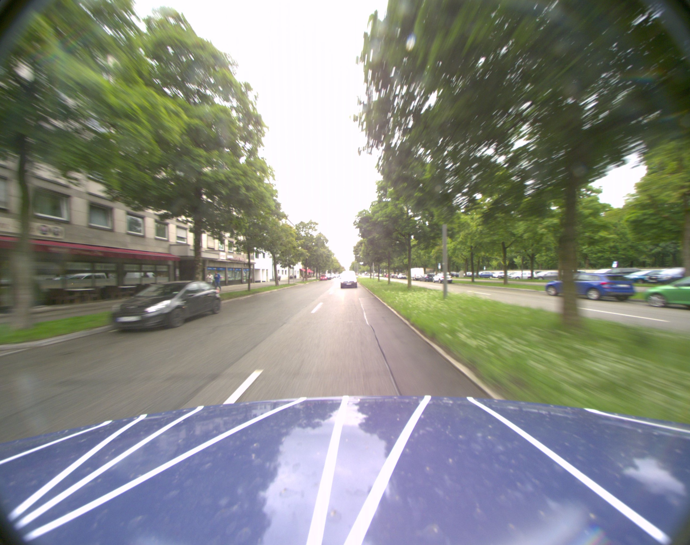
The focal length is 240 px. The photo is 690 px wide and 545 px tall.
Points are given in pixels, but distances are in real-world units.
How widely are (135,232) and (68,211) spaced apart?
4.60m

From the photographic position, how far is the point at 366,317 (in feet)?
29.5

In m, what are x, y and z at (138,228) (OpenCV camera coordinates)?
(-14.65, -3.27, 17.05)

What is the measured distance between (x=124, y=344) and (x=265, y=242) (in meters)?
15.5

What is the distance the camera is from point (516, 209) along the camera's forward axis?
702 centimetres

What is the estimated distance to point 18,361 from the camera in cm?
539

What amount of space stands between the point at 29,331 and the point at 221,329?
4526mm

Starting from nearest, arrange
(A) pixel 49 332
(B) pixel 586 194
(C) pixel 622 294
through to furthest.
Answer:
1. (A) pixel 49 332
2. (C) pixel 622 294
3. (B) pixel 586 194

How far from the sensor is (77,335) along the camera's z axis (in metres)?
6.87

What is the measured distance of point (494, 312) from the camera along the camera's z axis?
8497 millimetres

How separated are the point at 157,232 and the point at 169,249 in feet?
5.20

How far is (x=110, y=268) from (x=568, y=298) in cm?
2116

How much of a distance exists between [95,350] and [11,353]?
1.49 metres

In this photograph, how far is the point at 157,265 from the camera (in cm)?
1821

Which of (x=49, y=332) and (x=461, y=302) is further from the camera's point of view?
(x=461, y=302)

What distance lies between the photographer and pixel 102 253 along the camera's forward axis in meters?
13.1

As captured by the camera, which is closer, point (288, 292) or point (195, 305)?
point (195, 305)

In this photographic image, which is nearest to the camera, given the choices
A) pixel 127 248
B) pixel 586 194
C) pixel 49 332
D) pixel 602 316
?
pixel 49 332

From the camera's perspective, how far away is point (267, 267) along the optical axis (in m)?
44.7

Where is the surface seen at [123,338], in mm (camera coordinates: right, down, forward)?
(-6478, 1836, 7037)

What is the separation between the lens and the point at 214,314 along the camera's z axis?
32.5 feet

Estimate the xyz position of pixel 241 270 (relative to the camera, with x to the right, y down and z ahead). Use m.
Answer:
(-14.47, -0.66, 33.54)

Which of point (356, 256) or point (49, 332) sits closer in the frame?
point (49, 332)
